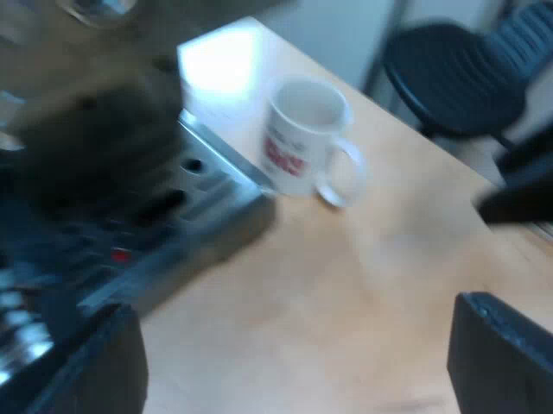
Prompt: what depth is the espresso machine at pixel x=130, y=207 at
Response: ~434 millimetres

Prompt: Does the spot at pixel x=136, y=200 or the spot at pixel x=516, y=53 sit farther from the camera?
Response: The spot at pixel x=516, y=53

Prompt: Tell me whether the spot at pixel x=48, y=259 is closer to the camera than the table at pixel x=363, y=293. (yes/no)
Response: Yes

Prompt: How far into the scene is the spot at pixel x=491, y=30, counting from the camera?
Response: ~1335 millimetres

